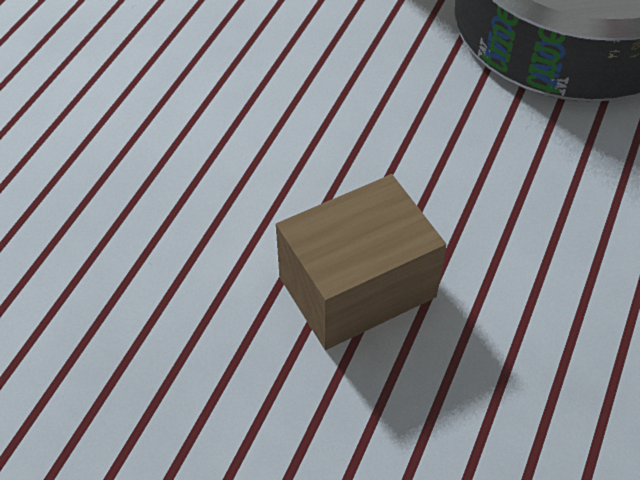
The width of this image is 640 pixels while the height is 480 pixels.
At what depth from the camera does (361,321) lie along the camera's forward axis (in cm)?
24.4

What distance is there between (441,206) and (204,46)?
10.7 centimetres

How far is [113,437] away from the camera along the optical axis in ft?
0.759

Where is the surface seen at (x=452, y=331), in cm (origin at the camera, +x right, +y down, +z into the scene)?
(3.7, 2.5, 25.0)

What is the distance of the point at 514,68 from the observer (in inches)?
11.72

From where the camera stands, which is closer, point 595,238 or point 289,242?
point 289,242

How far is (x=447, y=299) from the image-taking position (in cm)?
25.6

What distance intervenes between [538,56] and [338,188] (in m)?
0.078

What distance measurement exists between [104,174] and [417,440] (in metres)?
0.130

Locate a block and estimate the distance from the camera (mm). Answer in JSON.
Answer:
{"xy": [359, 260], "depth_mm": 233}

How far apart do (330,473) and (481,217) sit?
94 mm

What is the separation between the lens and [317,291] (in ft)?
0.750

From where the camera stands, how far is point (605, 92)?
294 millimetres

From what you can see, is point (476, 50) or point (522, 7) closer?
point (522, 7)

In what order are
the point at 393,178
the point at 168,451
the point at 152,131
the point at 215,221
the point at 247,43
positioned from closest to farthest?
the point at 168,451, the point at 393,178, the point at 215,221, the point at 152,131, the point at 247,43

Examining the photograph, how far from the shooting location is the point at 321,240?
9.31 inches

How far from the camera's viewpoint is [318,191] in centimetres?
28.0

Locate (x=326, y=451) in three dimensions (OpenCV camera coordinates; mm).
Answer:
(2, 54, 229)
